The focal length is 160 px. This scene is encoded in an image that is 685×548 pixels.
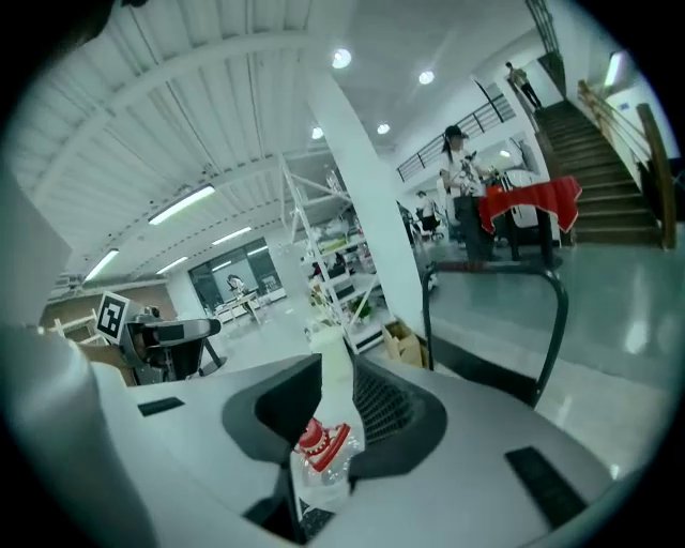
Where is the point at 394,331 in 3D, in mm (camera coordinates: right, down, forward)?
(475, 443, 1288)

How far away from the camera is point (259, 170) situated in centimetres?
220.4

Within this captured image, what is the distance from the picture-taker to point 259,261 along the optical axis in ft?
17.490

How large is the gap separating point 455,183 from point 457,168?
0.165 metres

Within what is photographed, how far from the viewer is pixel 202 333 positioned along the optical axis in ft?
0.609

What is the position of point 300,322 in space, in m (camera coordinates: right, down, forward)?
(-0.739, 0.851, 3.028)

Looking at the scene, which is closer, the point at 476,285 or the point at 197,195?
the point at 476,285

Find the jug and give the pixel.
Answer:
(318, 456)

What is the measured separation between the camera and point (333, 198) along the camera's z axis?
4.247 ft

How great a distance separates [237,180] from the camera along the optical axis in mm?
2142

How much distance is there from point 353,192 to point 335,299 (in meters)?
0.876

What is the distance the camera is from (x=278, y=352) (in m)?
2.160

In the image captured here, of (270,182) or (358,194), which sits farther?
(270,182)

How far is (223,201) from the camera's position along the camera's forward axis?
112.60 inches

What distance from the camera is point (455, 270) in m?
0.467

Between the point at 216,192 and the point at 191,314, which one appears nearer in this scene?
the point at 216,192

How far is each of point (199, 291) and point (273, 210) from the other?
372.0 centimetres

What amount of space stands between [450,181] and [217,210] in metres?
4.360
